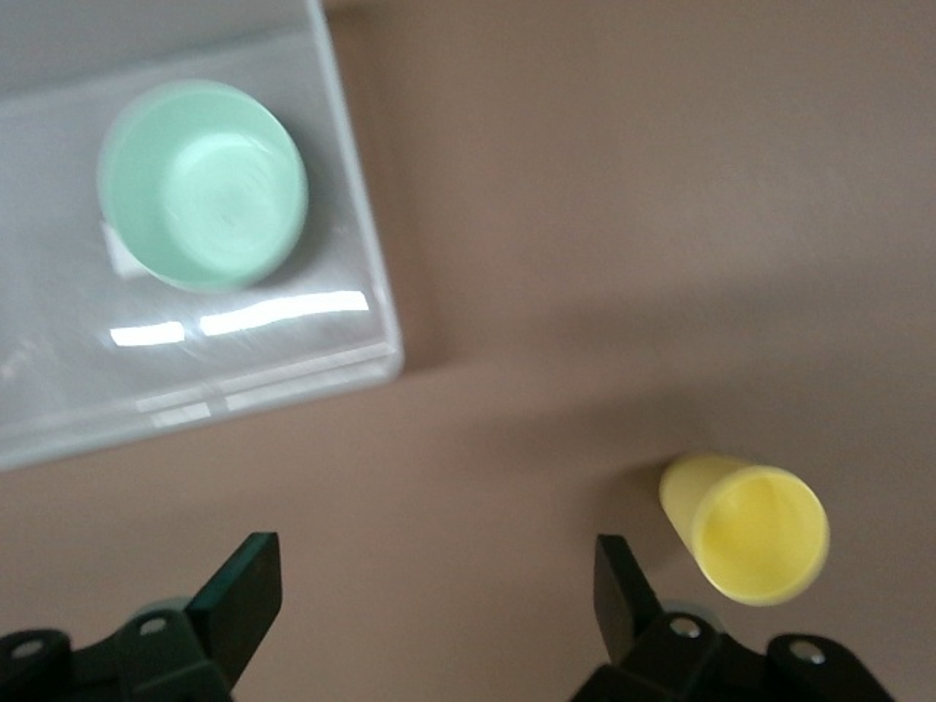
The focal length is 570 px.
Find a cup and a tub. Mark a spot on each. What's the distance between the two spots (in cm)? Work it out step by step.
Cup: at (746, 530), depth ≈ 36.5 cm
Tub: at (372, 313), depth ≈ 38.5 cm
Offset across the image ≈ 28.4 cm
Depth offset = 38.5 - 36.5 = 2.0 cm
Total distance = √(offset across the image² + depth offset²) = √(28.4² + 2.0²) = 28.5 cm
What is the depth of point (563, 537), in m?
0.40
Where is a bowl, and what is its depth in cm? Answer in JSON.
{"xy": [202, 183], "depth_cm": 37.6}
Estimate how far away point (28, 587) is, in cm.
39.3
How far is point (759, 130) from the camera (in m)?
0.38
